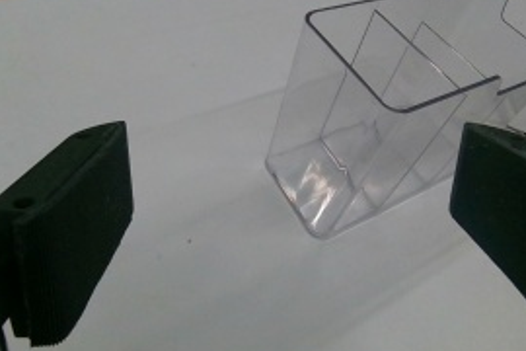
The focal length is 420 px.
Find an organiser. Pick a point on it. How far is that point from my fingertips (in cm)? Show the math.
Where the fingertips would meet: pixel (302, 150), depth ~ 11.2 cm
Organiser: pixel (415, 63), depth ~ 19.0 cm
Forward = object depth - fingertip depth = 19.0 - 11.2 = 7.8 cm
Right of the fingertips ~ 5.8 cm
Down from the fingertips ~ -3.8 cm
Straight-line distance = sqrt(forward**2 + right**2 + down**2) = sqrt(7.8**2 + 5.8**2 + (-3.8)**2) = 10.4 cm
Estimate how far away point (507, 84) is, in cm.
23.1
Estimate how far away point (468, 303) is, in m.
0.219
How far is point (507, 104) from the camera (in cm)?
20.7
